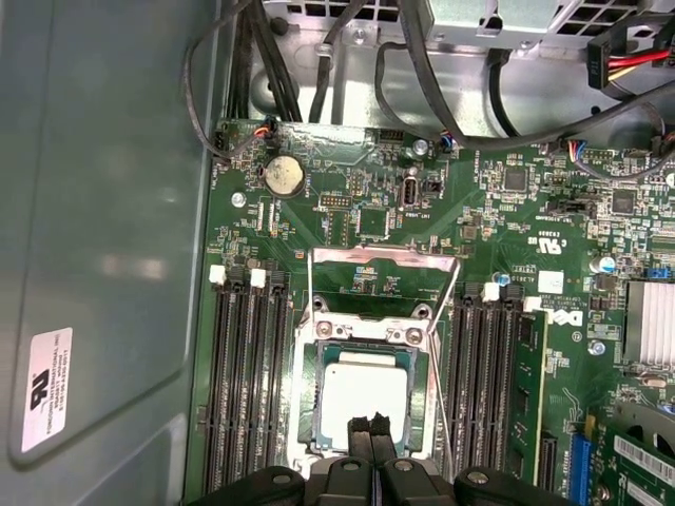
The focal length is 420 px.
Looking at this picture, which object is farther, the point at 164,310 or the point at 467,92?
the point at 467,92

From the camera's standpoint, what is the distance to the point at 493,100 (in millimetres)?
227

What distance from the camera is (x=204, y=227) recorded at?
0.734 ft

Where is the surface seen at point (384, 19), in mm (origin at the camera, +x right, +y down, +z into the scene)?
(27, -133, 229)

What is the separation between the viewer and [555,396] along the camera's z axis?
0.717 ft

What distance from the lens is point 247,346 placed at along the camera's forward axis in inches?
8.59

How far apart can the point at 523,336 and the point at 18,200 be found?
8.09 inches

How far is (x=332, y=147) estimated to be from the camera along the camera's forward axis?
22.3 cm

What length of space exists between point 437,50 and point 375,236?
4.50 inches

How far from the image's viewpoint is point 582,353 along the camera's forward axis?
0.219 m

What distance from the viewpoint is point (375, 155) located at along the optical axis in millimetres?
223

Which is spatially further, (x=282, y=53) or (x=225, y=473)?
(x=282, y=53)

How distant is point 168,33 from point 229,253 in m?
0.105

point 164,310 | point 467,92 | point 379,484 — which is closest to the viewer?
point 379,484

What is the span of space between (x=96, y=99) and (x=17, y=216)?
0.047 metres

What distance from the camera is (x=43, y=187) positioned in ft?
0.344

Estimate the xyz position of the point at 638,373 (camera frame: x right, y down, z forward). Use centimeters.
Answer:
(15.9, 6.0, 21.7)

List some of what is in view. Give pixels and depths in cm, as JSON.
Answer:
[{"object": "cpu", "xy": [361, 391], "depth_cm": 21.1}]
